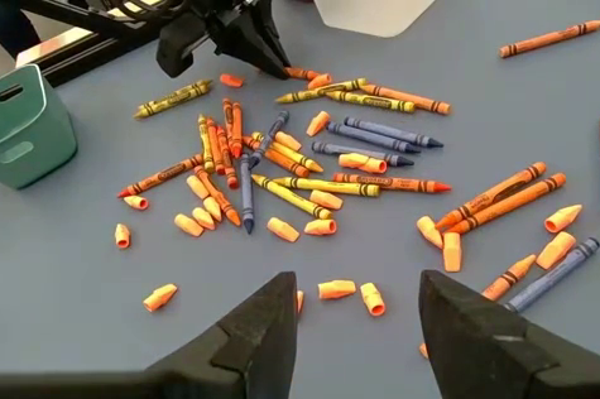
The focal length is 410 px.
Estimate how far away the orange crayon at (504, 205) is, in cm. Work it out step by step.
True size ≈ 8.6 cm
Opposite edges: (454, 231), (565, 176)
Size in the image = √((565 - 454)² + (231 - 176)²) = 124 px
Depth = focal length × true size / size in the image = 410 × 8.6 / 124 = 28.4 cm
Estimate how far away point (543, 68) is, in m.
0.352
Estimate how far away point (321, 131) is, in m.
0.380
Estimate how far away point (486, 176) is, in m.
0.303
